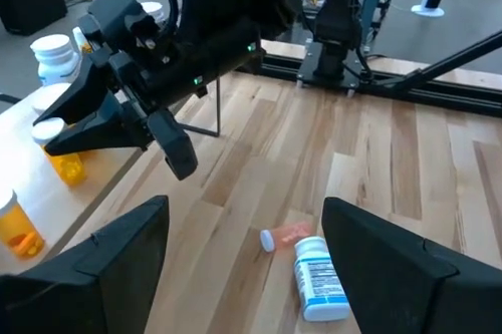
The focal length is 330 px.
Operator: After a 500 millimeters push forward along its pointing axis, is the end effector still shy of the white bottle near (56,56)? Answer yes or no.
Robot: No
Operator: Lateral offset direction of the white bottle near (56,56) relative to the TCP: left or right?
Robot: Left
